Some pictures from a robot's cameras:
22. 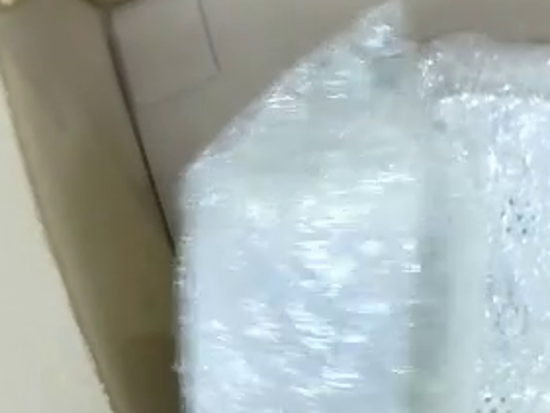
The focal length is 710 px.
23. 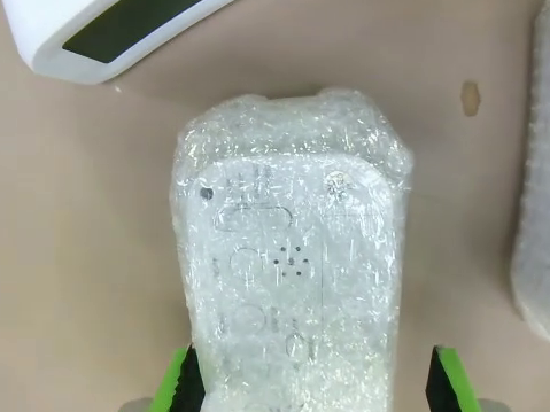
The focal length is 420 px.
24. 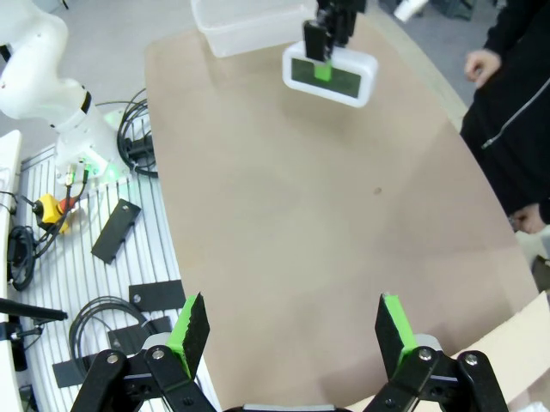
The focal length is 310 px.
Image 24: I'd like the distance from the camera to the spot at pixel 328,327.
Approximately 17.2 inches.
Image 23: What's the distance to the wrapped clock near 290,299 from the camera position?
Roughly 5.4 inches from the viewpoint.
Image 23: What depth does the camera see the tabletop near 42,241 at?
The tabletop near 42,241 sits about 7.8 inches away.
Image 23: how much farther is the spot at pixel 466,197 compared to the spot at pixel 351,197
Roughly 1.9 inches farther from the camera.
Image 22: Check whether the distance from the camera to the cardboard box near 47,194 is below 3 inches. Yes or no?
No
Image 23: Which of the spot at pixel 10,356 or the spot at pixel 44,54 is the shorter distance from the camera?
Closer: the spot at pixel 44,54
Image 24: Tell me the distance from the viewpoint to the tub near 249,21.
About 22.0 inches.
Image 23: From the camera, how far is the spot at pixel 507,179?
6.9 inches, roughly.
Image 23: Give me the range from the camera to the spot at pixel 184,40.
Roughly 6.9 inches.
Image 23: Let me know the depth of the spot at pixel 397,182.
Depth: 5.2 inches.
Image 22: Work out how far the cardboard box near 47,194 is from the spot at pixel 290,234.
That's roughly 2.5 inches.
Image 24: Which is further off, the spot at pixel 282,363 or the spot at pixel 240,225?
The spot at pixel 240,225, it's more distant.
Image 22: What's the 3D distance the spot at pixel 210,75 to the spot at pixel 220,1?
Roughly 1.1 inches in a straight line.
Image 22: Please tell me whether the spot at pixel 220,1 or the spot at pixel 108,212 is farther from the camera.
It's the spot at pixel 220,1.
